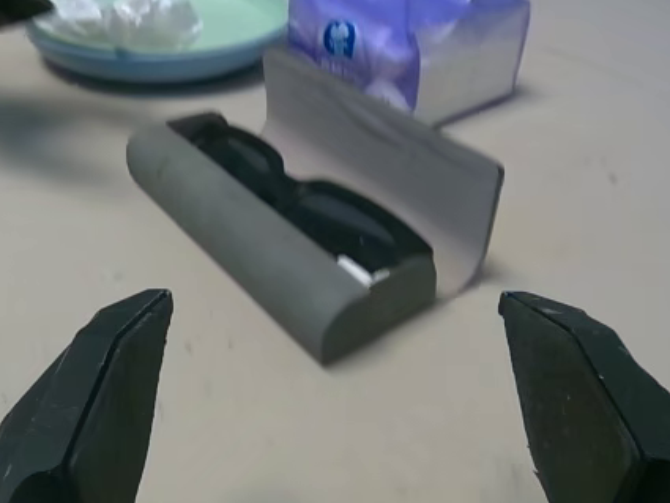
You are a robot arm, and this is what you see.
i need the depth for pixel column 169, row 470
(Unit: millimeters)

I'd estimate 171 mm.

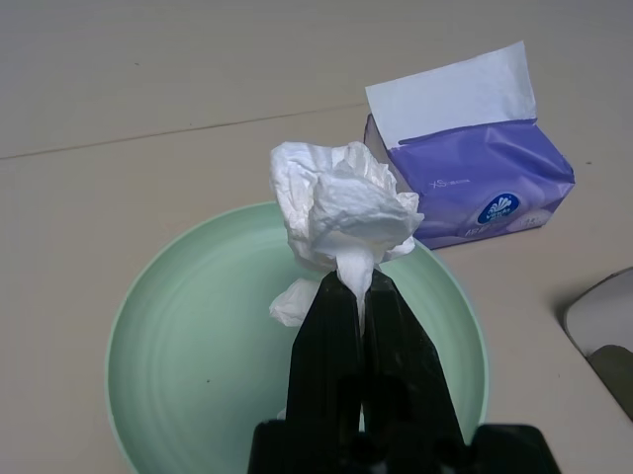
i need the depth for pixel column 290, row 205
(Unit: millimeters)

I'd estimate 120 mm.

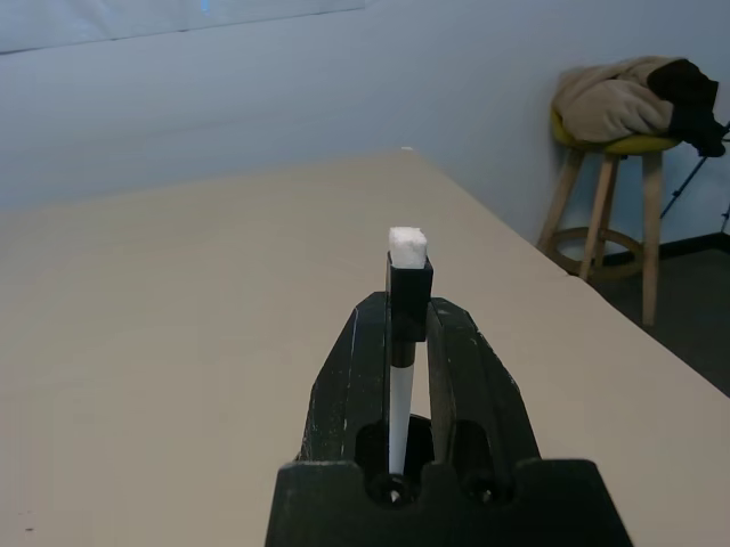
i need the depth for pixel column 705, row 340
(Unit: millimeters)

I'd estimate 1493 mm.

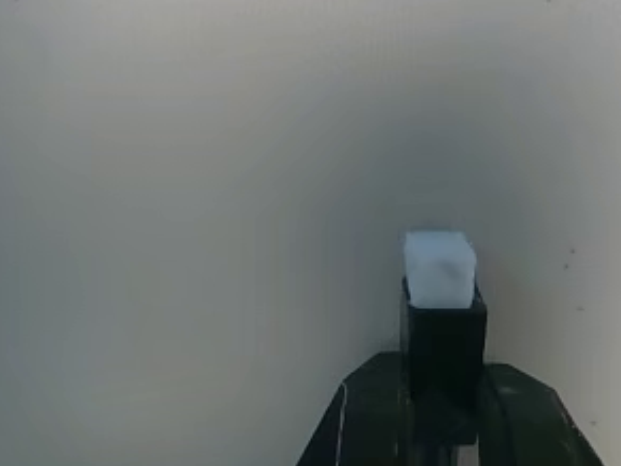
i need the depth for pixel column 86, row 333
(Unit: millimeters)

I'd estimate 138 mm.

